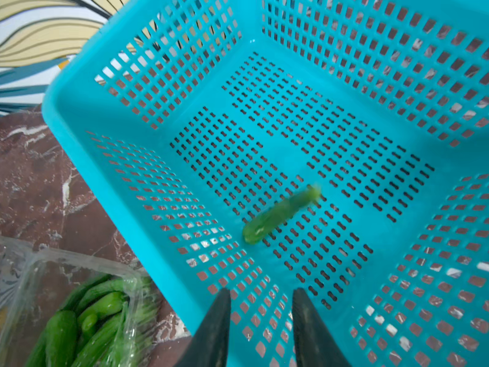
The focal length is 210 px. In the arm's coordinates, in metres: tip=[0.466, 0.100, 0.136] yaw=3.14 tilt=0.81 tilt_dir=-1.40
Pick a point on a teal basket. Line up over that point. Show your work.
Teal basket: at (66, 127)
Going straight down, the gripper lands at: (280, 277)
Offset right in the picture ≈ -0.162 m
Offset up in the picture ≈ 0.108 m
Picture right, in the arm's axes = (cos(yaw), sin(yaw)) = (cos(3.14), sin(3.14)) = (-1.000, 0.002)
Picture up, in the arm's axes = (-sin(yaw), cos(yaw)) = (-0.002, -1.000)
Move = offset right × picture right + offset up × picture up = -0.162 × (-1.000, 0.002) + 0.108 × (-0.002, -1.000) = (0.162, -0.108) m
Goal = tip + move = (0.466, 0.100) + (0.162, -0.108) = (0.628, -0.008) m
Distance to move = √(0.162² + (-0.108)²) = 0.195 m
Lined up already (within 0.02 m)? 0.195 ≥ 0.02, so no
